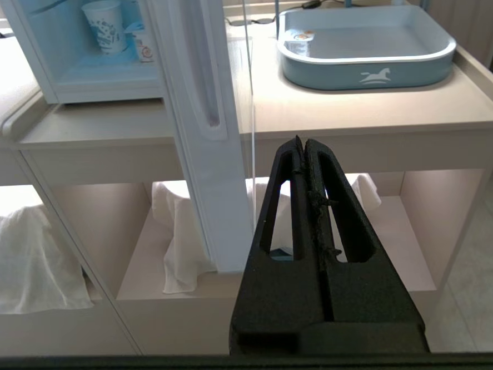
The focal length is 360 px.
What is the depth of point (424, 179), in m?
0.944
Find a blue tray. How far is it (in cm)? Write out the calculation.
Location: (366, 69)
Opposite edges: (277, 51), (456, 44)
Span in the image = √((456 - 277)² + (51 - 44)²) = 179 px
Real span ≈ 33.7 cm
Depth = focal length × real span / span in the image = 360 × 33.7 / 179 = 67.8 cm
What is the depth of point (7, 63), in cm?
89.2
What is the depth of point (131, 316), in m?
0.963
